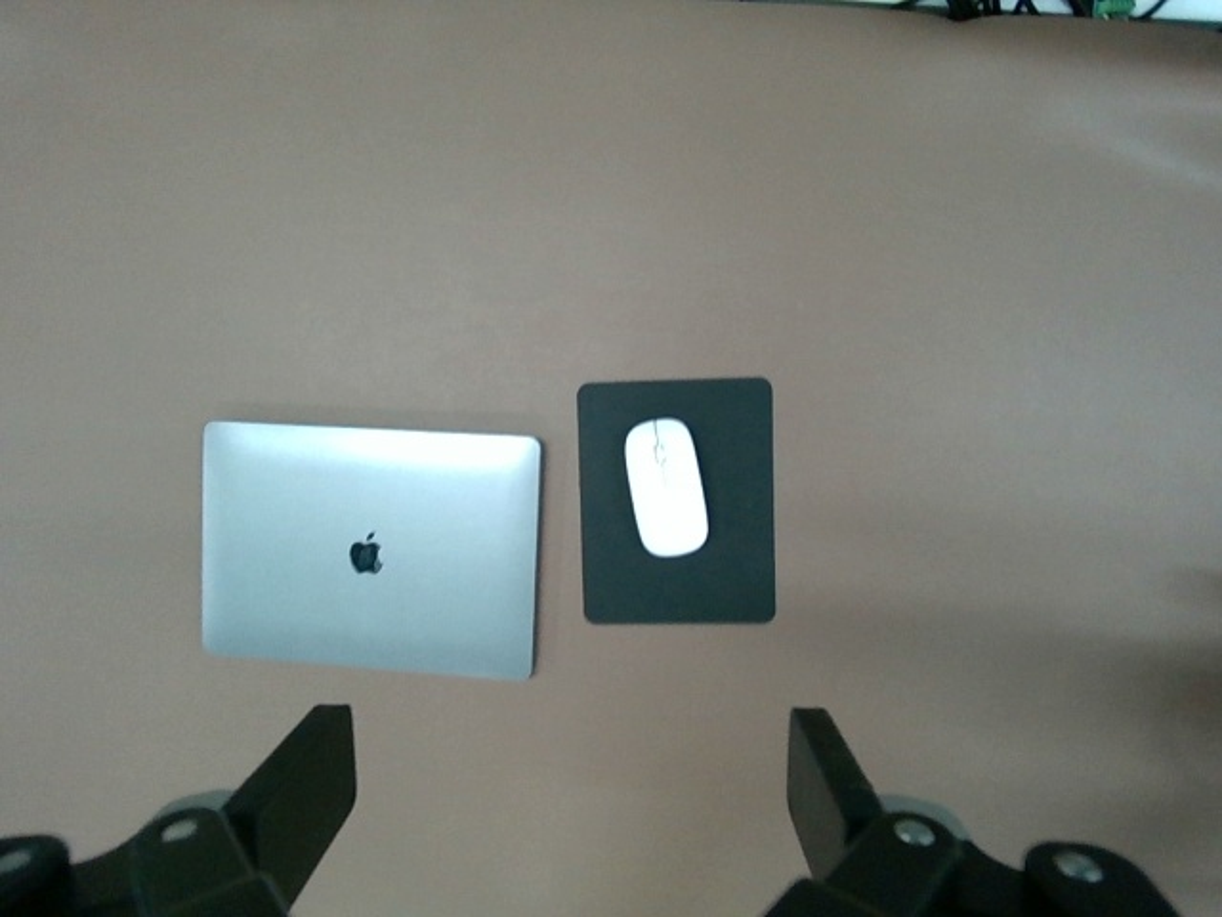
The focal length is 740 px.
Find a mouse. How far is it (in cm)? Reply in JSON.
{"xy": [659, 447], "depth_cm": 61.0}
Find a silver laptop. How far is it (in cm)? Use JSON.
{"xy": [371, 549], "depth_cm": 64.8}
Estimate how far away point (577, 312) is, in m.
0.629
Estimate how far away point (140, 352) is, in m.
0.661
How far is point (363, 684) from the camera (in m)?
0.662
